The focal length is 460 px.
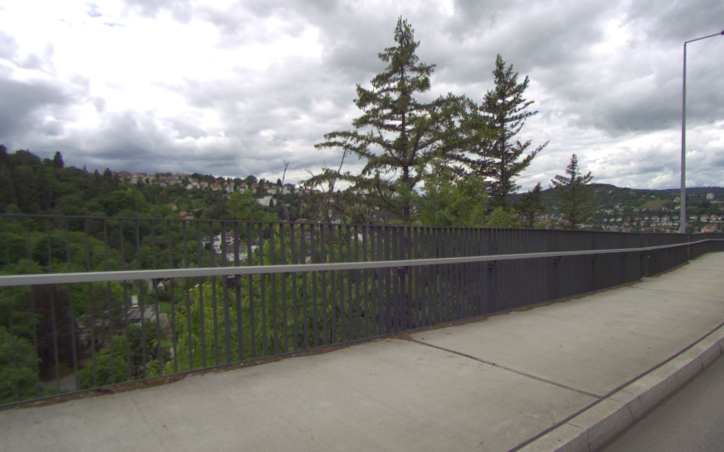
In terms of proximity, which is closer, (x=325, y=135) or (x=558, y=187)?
(x=325, y=135)

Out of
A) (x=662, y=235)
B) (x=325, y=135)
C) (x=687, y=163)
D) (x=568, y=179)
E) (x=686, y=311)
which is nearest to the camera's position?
(x=686, y=311)

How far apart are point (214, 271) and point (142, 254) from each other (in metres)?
0.57

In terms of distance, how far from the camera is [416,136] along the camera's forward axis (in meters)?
15.8

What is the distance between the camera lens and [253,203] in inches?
552

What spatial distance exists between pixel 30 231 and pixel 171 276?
3.20 ft

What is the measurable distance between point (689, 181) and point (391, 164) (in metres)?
15.0

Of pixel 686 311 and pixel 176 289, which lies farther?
pixel 686 311

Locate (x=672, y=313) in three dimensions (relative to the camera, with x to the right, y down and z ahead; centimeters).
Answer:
(501, 136, 716)

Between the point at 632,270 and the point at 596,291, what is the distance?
308 centimetres

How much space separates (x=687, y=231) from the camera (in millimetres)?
19211

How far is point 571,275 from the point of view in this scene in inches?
343

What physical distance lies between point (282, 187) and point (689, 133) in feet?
65.7

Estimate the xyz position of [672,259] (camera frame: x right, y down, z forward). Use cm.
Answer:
(1094, 113, 1566)

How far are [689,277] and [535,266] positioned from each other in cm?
804

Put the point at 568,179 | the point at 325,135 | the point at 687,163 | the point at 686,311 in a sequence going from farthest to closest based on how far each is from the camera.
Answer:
the point at 568,179 > the point at 687,163 > the point at 325,135 > the point at 686,311

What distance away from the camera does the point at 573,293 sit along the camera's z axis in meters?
8.79

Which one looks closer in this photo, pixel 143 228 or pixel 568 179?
pixel 143 228

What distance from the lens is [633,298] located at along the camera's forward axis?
28.0ft

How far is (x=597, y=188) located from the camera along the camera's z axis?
25.2 m

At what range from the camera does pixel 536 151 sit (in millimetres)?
23440

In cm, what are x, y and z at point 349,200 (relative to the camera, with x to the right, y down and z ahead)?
(-45, -92, 1706)

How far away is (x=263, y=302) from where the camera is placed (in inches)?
284
